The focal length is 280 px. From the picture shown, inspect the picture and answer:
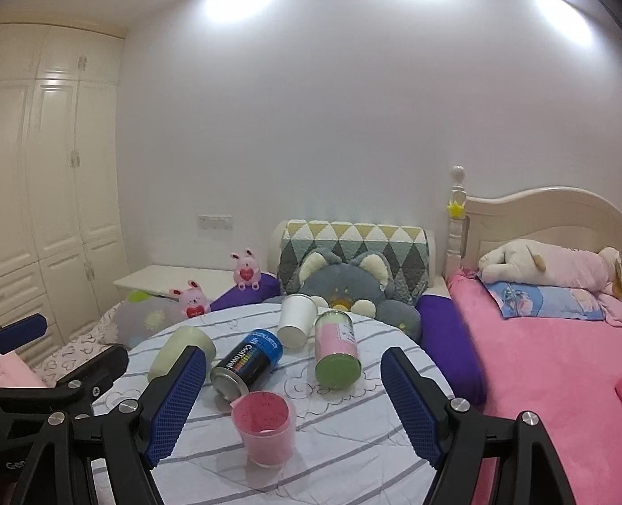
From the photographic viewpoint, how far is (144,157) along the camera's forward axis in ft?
5.108

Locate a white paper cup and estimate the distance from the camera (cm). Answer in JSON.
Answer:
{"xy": [296, 320], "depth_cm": 46.1}

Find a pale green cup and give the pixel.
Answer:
(176, 351)

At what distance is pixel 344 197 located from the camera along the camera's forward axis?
4.269 feet

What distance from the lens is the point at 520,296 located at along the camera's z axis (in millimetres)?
823

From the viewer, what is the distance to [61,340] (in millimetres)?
1227

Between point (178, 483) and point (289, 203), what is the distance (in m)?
1.296

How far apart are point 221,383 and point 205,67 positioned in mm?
1680

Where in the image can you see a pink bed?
(556, 375)

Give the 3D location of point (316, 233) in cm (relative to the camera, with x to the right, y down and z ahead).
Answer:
(2.5, -8.4, 125.3)

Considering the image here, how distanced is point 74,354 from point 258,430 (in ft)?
4.491

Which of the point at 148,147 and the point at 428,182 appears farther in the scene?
the point at 148,147

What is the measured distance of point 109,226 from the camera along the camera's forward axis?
1.674 meters

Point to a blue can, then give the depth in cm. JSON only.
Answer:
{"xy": [248, 363], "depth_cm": 33.6}

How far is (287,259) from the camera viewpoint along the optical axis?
1241 millimetres

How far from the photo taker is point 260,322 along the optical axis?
1.791 feet

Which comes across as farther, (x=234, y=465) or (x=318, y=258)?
(x=318, y=258)

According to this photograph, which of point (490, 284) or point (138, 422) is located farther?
point (490, 284)

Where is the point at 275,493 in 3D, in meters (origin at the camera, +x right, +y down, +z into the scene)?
(-0.031, 0.236, 0.192)

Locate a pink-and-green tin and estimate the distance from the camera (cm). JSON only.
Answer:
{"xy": [336, 349], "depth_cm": 35.2}

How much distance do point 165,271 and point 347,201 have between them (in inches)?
49.09

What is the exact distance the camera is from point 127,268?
185.8cm

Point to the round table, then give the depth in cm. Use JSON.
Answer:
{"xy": [342, 478], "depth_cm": 21.0}
